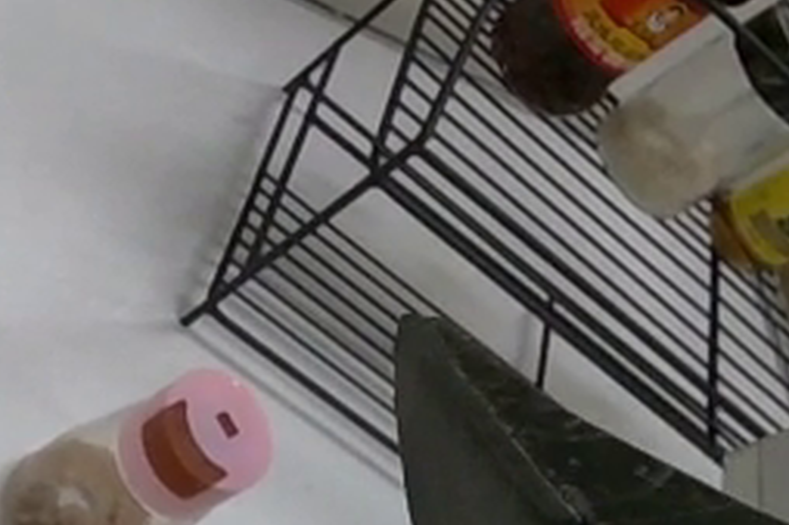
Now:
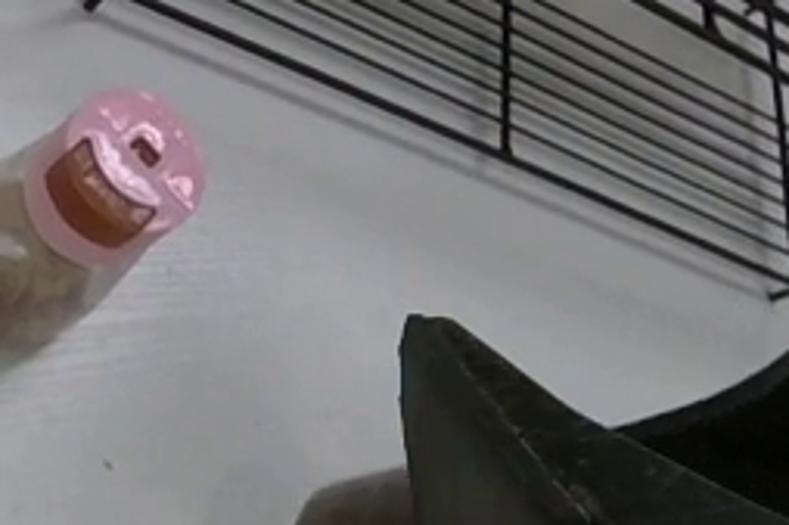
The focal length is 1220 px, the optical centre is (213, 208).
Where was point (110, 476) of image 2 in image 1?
out of view
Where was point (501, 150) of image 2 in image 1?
hidden
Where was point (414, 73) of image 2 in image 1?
hidden
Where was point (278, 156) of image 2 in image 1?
[319, 486]
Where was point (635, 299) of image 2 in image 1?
out of view
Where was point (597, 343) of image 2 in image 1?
out of view
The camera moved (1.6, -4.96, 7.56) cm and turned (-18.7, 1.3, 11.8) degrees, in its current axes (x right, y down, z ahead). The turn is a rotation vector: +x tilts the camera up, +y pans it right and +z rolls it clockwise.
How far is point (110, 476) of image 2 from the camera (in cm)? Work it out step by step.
Match in image 1: out of view, so can't triangulate
Depth ≈ 43.6 cm
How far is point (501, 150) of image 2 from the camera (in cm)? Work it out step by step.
Match in image 1: hidden, so can't triangulate
Depth ≈ 58.5 cm
